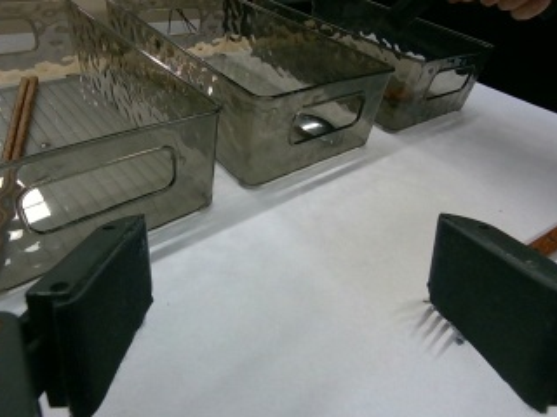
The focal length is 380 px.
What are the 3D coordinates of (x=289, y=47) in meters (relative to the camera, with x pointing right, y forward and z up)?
(0.012, 0.414, 0.176)

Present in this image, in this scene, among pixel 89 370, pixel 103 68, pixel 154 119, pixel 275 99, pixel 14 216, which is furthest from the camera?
pixel 103 68

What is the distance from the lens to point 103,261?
0.245ft

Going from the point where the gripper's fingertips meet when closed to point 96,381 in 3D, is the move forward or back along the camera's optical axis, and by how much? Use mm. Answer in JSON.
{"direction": "back", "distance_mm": 45}

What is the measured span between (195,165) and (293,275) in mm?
92

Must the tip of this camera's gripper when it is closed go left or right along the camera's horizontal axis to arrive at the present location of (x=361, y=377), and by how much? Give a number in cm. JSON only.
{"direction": "right", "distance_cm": 3.7}

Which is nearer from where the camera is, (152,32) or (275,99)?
(275,99)

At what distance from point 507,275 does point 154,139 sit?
17.5 centimetres

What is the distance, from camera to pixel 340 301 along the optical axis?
226mm

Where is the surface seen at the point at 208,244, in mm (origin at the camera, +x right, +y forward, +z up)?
(-46, 244, -23)

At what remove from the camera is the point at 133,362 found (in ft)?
0.582

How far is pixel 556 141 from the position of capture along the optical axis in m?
0.453

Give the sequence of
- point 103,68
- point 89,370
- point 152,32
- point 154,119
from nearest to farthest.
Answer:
point 89,370 < point 154,119 < point 152,32 < point 103,68

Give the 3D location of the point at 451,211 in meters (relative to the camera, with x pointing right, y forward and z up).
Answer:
(0.141, 0.315, -0.002)

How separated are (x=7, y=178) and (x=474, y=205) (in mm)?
329

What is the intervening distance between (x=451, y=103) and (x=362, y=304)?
0.320m

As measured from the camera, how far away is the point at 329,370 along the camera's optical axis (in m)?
0.191

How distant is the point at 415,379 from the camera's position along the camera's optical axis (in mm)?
196

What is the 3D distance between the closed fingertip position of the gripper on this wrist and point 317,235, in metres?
0.155

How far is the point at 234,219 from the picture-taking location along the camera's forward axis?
0.869ft

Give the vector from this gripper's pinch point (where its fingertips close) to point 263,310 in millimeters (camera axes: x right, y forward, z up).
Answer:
(-13, 99, -50)

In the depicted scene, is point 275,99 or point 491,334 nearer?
point 491,334

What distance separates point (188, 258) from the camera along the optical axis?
0.232 m

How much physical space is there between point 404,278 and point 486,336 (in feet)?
0.557

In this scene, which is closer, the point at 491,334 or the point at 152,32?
the point at 491,334

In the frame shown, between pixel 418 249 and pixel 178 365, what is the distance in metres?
0.181

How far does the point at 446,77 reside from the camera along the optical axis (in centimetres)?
40.0
